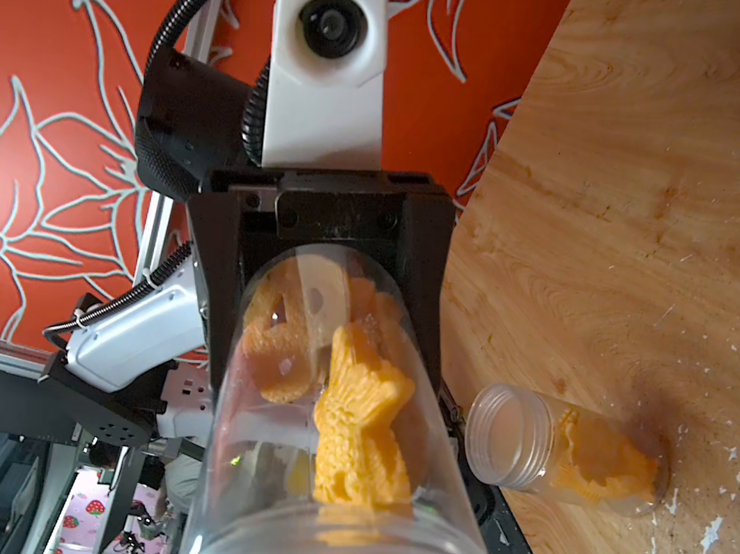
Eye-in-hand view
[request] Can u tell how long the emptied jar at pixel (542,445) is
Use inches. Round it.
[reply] Around 6 in long.
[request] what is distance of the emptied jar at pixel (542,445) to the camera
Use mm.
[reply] I'd estimate 288 mm.
